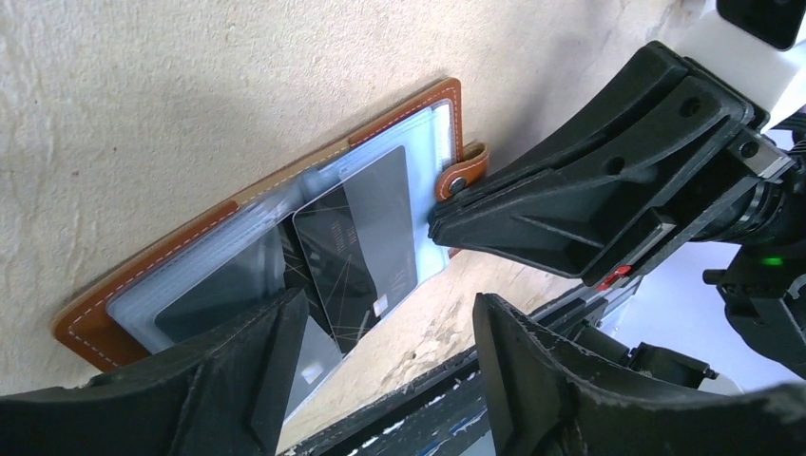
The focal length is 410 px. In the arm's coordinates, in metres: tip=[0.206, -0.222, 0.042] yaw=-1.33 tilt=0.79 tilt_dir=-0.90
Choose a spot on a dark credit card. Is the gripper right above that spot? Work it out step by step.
Dark credit card: pixel (365, 242)
Where the gripper would land: (342, 265)
Offset right in the image ≈ 0.013 m
Offset up in the image ≈ 0.006 m
Image right, in the arm's axes = (cos(yaw), sin(yaw)) = (cos(-1.33), sin(-1.33)) = (0.238, -0.971)
Image up, in the arm's axes = (-sin(yaw), cos(yaw)) = (0.971, 0.238)
Move = offset right · image right + offset up · image up = 0.013 · (0.238, -0.971) + 0.006 · (0.971, 0.238) = (0.009, -0.011) m
Target = tip + move = (0.206, -0.222) + (0.009, -0.011) = (0.215, -0.233) m
Distance to move = √(0.009² + (-0.011)²) = 0.014 m
Lined up (within 0.02 m)? 0.014 < 0.02, so yes
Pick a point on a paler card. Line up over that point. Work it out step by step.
Paler card: pixel (318, 356)
Where the gripper would land: (342, 265)
Offset right in the image ≈ -0.016 m
Offset up in the image ≈ -0.040 m
Image right, in the arm's axes = (cos(yaw), sin(yaw)) = (cos(-1.33), sin(-1.33)) = (0.238, -0.971)
Image up, in the arm's axes = (-sin(yaw), cos(yaw)) = (0.971, 0.238)
Move = offset right · image right + offset up · image up = -0.016 · (0.238, -0.971) + (-0.040) · (0.971, 0.238) = (-0.043, 0.006) m
Target = tip + move = (0.206, -0.222) + (-0.043, 0.006) = (0.163, -0.216) m
Distance to move = √((-0.043)² + 0.006²) = 0.043 m
Lined up to begin with (within 0.02 m)? 0.043 ≥ 0.02, so no
